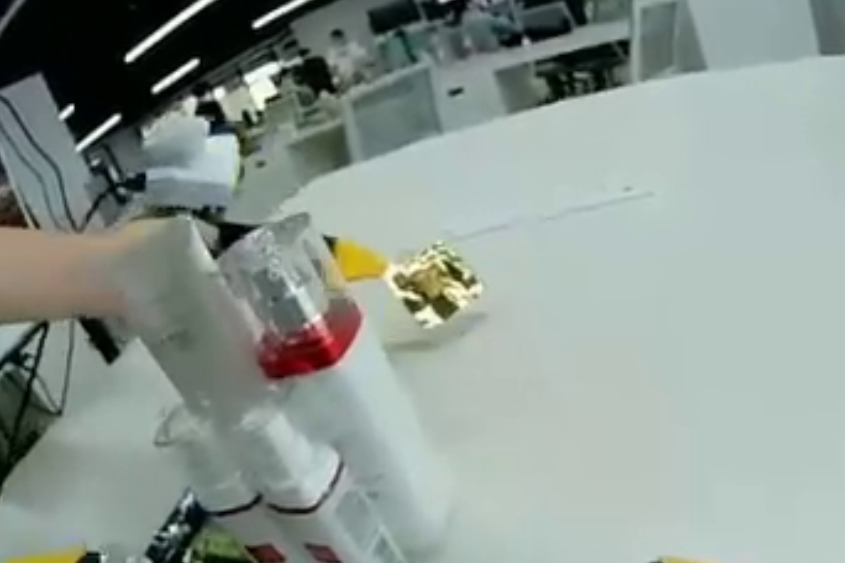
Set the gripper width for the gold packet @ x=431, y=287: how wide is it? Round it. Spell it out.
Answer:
six centimetres
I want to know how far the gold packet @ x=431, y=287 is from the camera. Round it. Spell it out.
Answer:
forty centimetres
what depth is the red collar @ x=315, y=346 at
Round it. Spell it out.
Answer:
nineteen centimetres
